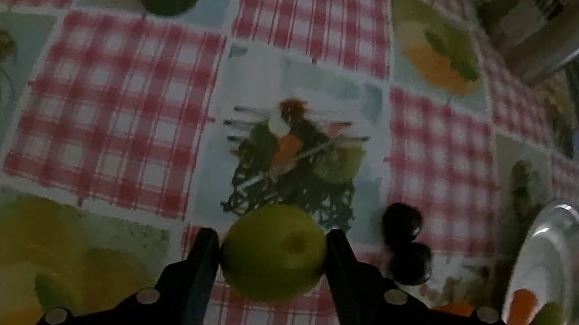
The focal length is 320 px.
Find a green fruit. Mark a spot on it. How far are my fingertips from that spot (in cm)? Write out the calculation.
Where the fingertips would meet: at (266, 234), depth ≈ 13.1 cm
Green fruit: at (275, 246), depth ≈ 11.0 cm
Forward = object depth - fingertip depth = 11.0 - 13.1 = -2.1 cm
Right of the fingertips ≈ 0.3 cm
Down from the fingertips ≈ -0.1 cm
Straight-line distance = √(forward² + right² + down²) = √((-2.1)² + 0.3² + (-0.1)²) = 2.1 cm
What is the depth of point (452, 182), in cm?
21.6
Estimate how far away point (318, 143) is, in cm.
19.8
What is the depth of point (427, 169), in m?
0.21
